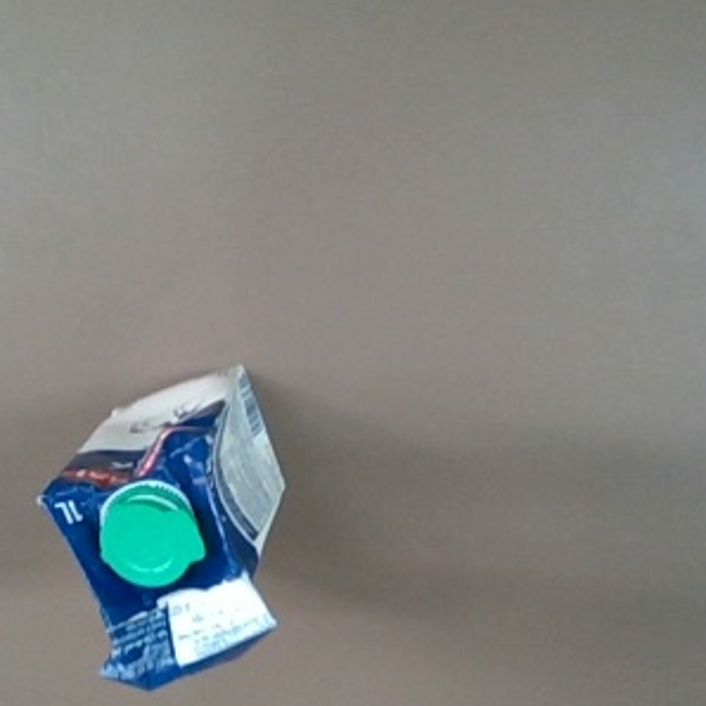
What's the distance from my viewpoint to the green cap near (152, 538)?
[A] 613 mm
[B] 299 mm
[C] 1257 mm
[B]
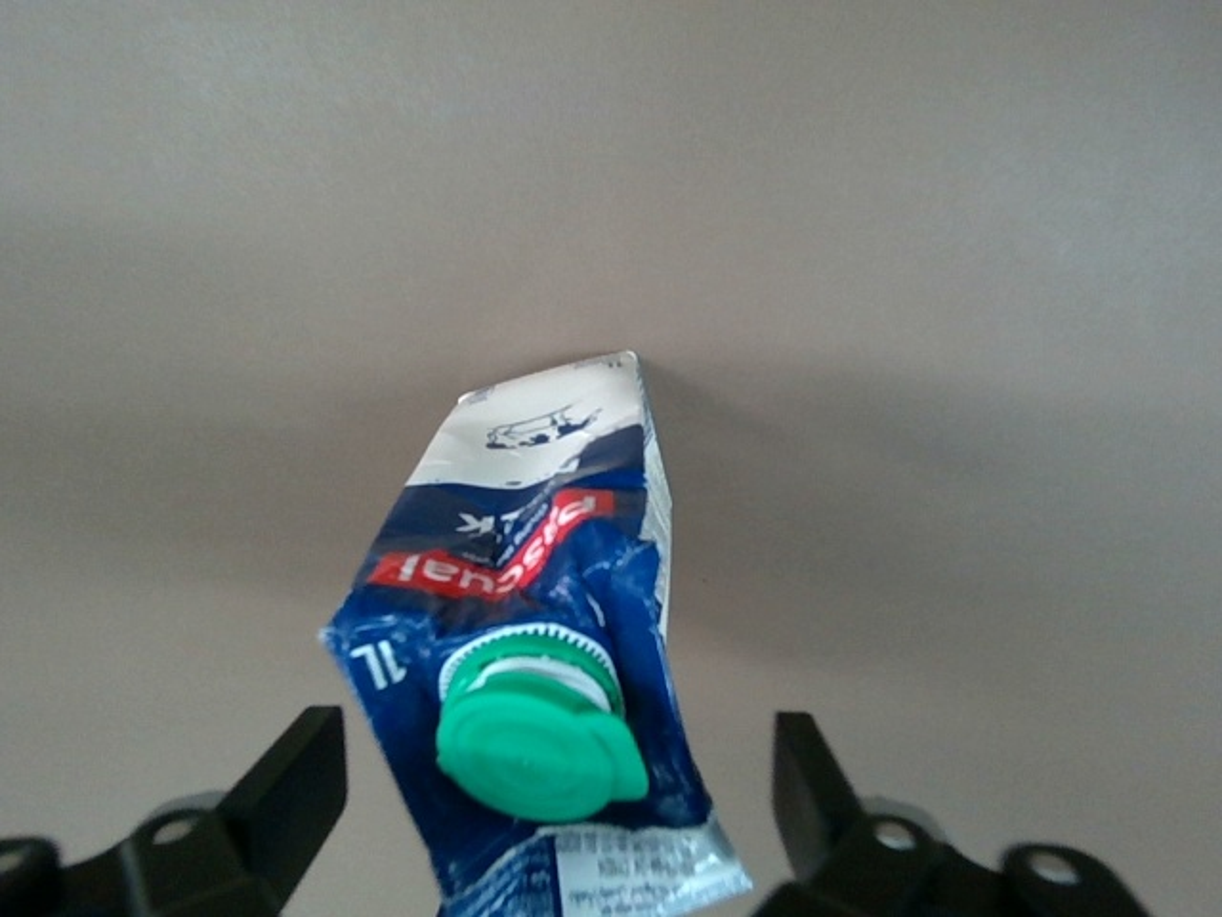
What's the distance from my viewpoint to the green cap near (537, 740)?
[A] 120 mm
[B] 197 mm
[A]
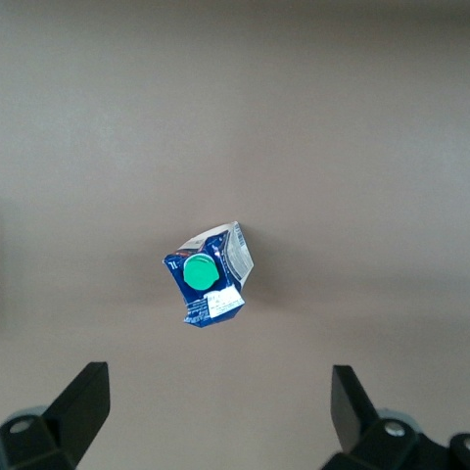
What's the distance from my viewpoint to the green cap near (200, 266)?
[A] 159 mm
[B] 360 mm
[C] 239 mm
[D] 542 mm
[B]
